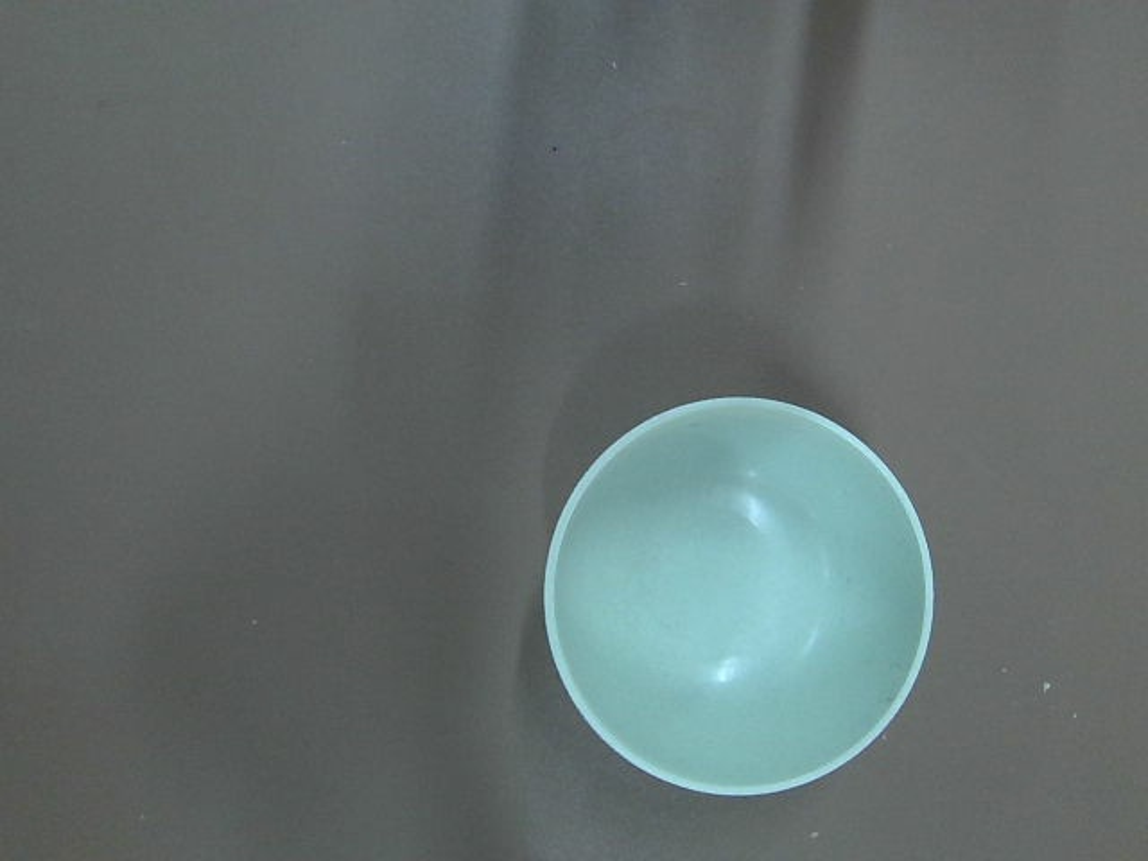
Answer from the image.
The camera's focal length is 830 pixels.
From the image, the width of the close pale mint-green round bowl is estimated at 135 mm.
